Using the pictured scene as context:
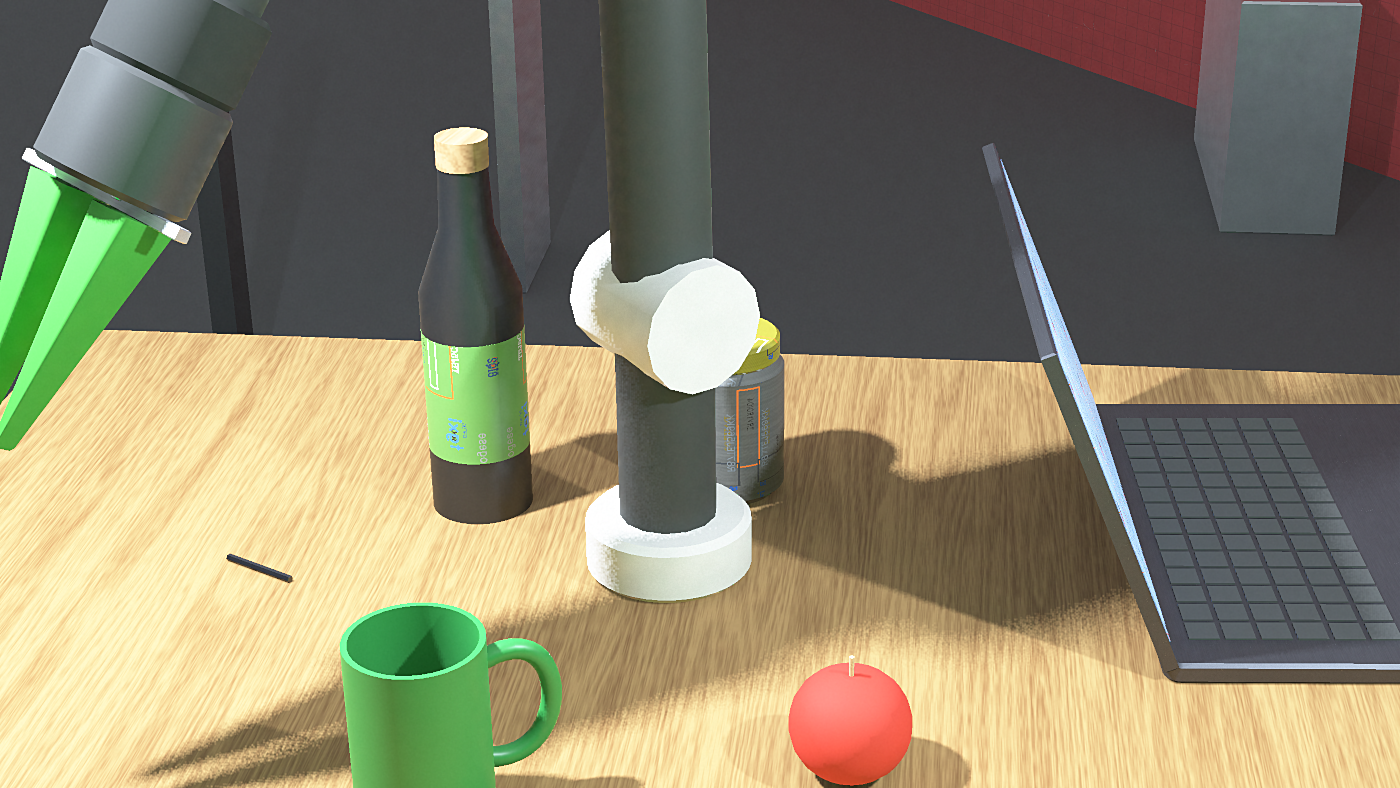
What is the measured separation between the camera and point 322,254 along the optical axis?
3.99 metres

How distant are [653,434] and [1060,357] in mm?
233

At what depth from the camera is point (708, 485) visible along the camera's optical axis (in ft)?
3.96

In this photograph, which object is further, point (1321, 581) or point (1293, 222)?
point (1293, 222)

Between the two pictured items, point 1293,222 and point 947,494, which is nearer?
point 947,494

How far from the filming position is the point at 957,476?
1339mm

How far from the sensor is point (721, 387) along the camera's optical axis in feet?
4.16

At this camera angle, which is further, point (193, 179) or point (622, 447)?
point (622, 447)

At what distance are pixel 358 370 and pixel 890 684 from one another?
57.7 cm

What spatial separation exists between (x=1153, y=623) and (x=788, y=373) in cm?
42.5

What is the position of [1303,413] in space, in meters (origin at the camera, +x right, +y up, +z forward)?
(0.383, -0.012, 1.386)

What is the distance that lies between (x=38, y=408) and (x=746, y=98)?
390.0 cm

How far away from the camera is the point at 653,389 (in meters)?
1.17

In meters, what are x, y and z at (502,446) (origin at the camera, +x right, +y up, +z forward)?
(-0.115, -0.031, 1.274)

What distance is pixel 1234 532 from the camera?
1245 millimetres

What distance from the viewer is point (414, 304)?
3.78 metres

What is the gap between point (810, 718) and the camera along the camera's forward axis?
1.03m
